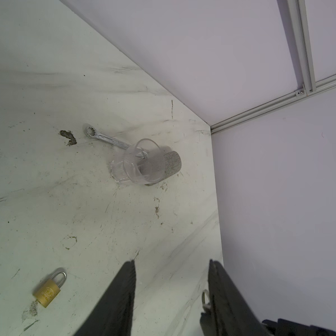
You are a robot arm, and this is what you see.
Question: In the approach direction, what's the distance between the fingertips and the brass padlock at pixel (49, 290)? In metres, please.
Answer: 0.104 metres

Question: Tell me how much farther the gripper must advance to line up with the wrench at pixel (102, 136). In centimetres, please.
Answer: 32.1 centimetres

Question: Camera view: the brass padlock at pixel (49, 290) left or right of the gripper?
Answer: Left

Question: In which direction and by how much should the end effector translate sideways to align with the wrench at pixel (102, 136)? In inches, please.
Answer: Left 5.7 inches

